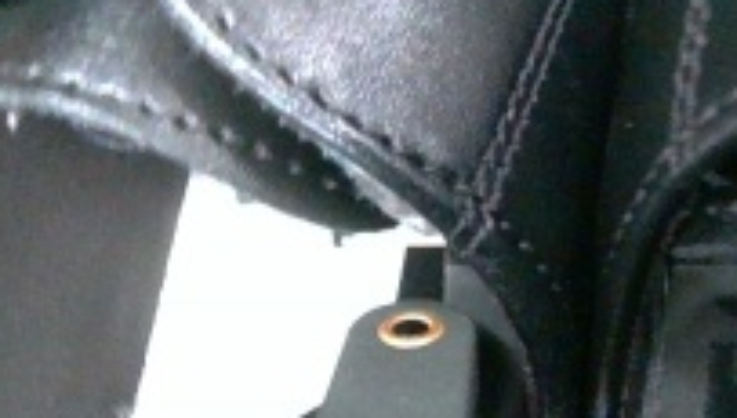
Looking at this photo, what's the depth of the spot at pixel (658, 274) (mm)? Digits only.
76
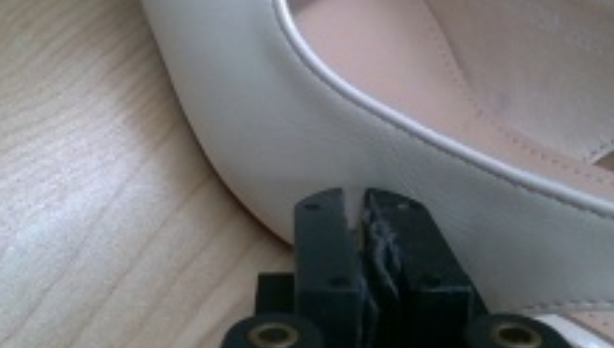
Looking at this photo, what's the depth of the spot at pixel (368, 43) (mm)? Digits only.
149
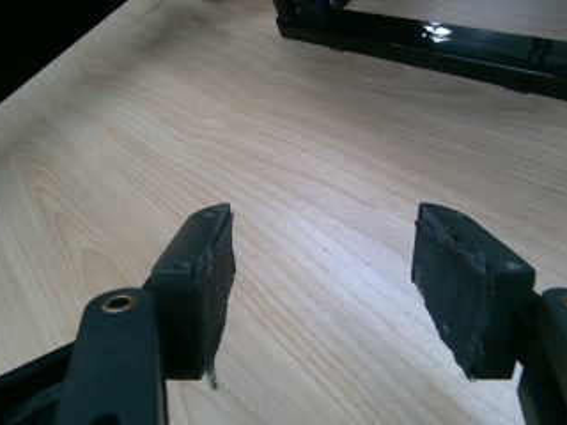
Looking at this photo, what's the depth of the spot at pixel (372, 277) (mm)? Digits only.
180
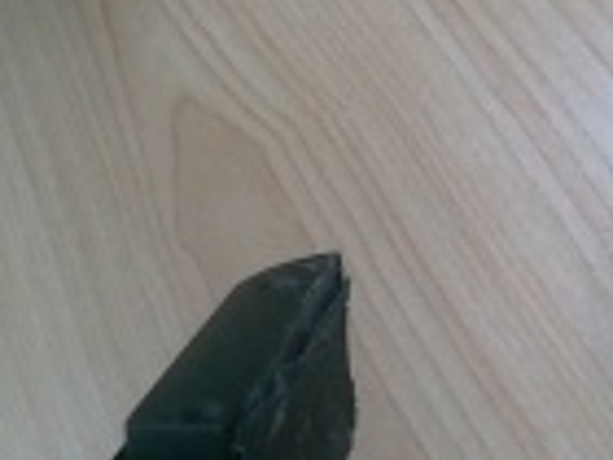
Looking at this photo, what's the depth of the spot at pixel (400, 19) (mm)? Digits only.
199
